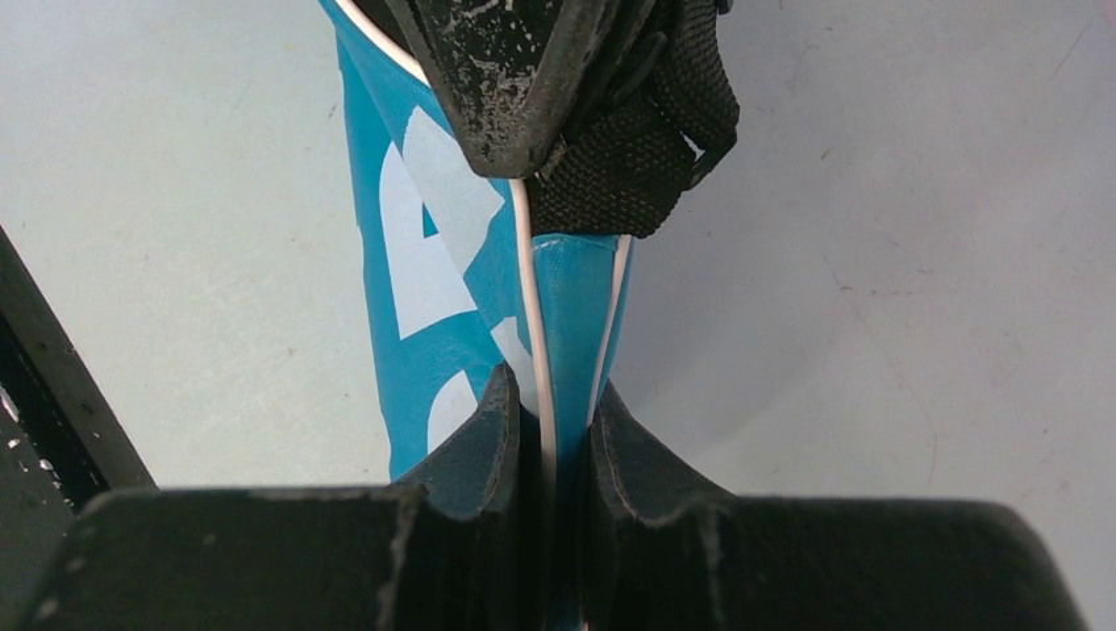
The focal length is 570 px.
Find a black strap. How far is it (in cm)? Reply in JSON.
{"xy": [609, 184], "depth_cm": 9.6}
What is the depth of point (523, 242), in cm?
9.6
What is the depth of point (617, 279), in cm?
10.1
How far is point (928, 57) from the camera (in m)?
0.390
